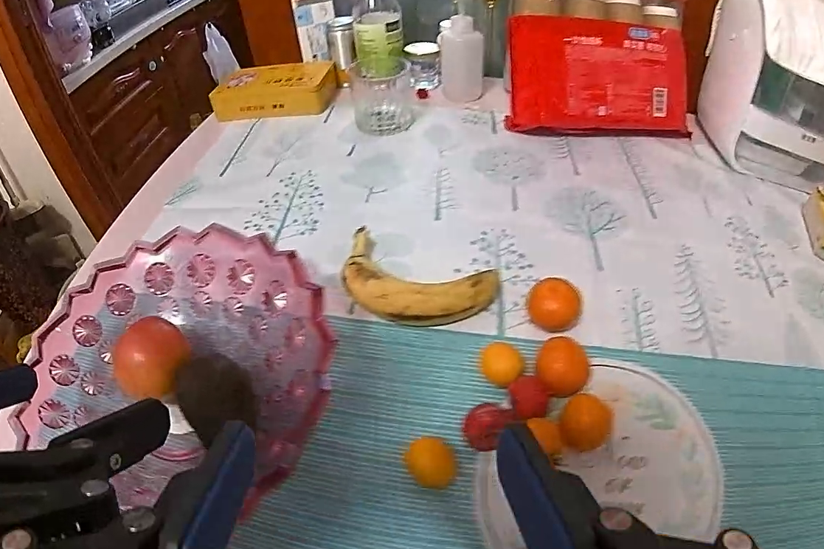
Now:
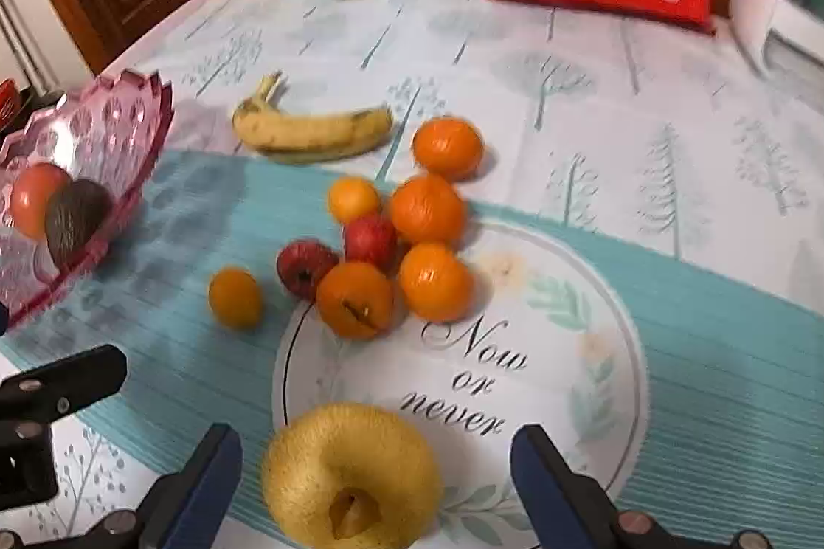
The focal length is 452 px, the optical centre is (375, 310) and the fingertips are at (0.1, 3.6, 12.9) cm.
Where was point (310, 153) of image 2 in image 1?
[440, 318]
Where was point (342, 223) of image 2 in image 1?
[504, 387]
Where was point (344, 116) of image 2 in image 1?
[463, 282]
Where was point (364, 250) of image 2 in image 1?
[532, 408]
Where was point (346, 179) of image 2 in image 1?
[493, 345]
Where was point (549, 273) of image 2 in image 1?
[643, 392]
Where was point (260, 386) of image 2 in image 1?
[470, 528]
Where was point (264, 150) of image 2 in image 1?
[393, 316]
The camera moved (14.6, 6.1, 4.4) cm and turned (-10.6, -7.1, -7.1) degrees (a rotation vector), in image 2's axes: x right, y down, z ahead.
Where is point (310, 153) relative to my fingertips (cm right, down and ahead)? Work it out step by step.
In image 1: (440, 318)
Lens distortion: small
Corrected for the turn = (440, 318) rotated by (10.6, 7.1, 7.1) degrees = (503, 245)
Parallax in x = 503 - 310 = 193 px
Pixels from centre = 503 - 375 = 128 px
Depth = (focal length * move right - pixels from centre * move ahead) / parallax = (452 * 14.6 - 128 * 4.4) / 193 = (6599.2 - 563.2) / 193 = 6036 / 193 = 31.3 cm
Right of the camera: about -4.8 cm
Down from the camera: about -11.4 cm
Offset = (right, down, depth) - fingertips = (-4.8, -11.4, 31.3) - (0.1, 3.6, 12.9) = (-4.9, -15.0, 18.4) cm
Between the fingers? no
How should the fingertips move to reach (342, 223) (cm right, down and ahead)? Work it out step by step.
In image 1: (504, 387)
Lens distortion: small
Corrected for the turn = (504, 387) rotated by (10.6, 7.1, 7.1) degrees = (558, 323)
Parallax in x = 558 - 342 = 216 px
Pixels from centre = 558 - 375 = 183 px
Depth = (focal length * move right - pixels from centre * move ahead) / parallax = (452 * 14.6 - 183 * 4.4) / 216 = (6599.2 - 805.2) / 216 = 5794 / 216 = 26.8 cm
Right of the camera = (x - centre x) * depth / focal length = (342 - 375) * 26.8 / 452 = -2.0 cm
Down from the camera = (y - centre y) * depth / focal length = (223 - 310) * 26.8 / 452 = -5.2 cm
Offset = (right, down, depth) - fingertips = (-2.0, -5.2, 26.8) - (0.1, 3.6, 12.9) = (-2.1, -8.8, 13.9) cm
Between the fingers? no
